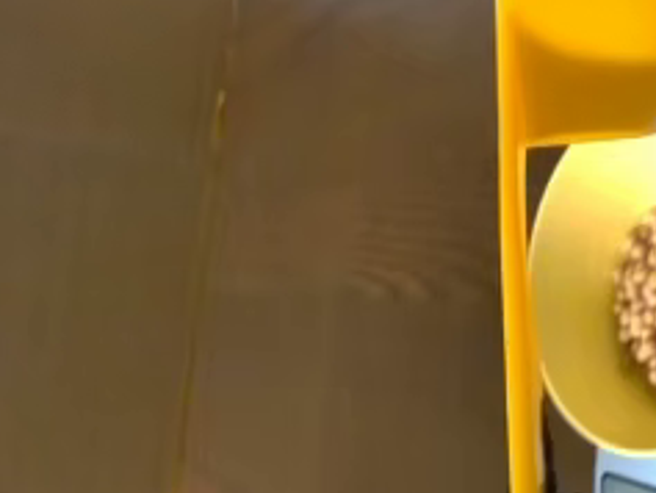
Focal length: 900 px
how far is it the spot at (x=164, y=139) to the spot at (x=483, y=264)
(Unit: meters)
0.58 m
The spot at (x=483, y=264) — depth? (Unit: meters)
0.51 m
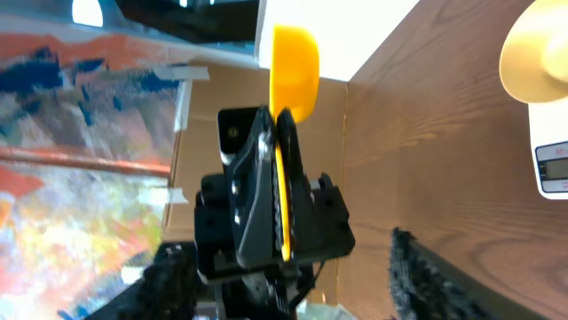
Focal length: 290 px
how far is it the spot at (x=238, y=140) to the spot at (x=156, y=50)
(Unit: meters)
0.94 m
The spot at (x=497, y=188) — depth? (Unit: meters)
0.41 m
